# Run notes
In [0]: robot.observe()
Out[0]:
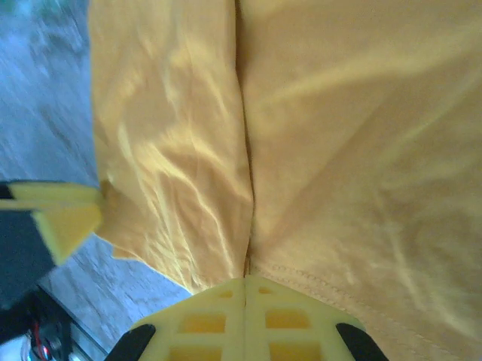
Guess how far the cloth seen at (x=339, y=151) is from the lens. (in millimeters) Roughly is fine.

That's 116 mm.

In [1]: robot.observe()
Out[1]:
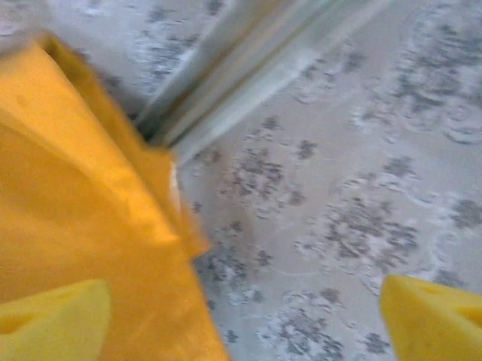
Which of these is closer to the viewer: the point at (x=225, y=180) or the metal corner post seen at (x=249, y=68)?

The metal corner post seen at (x=249, y=68) is closest.

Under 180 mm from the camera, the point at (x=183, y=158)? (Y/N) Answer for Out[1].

N

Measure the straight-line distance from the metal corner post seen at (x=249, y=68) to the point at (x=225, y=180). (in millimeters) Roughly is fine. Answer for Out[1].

Somewhere around 90 mm.

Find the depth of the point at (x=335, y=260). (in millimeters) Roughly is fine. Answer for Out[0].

Estimated at 125 mm.

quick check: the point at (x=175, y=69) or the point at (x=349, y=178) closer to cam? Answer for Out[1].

The point at (x=349, y=178).

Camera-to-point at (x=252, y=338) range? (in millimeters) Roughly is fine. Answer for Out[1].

The depth is 228 mm.

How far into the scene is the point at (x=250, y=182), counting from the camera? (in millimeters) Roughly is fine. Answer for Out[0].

Its depth is about 145 mm.

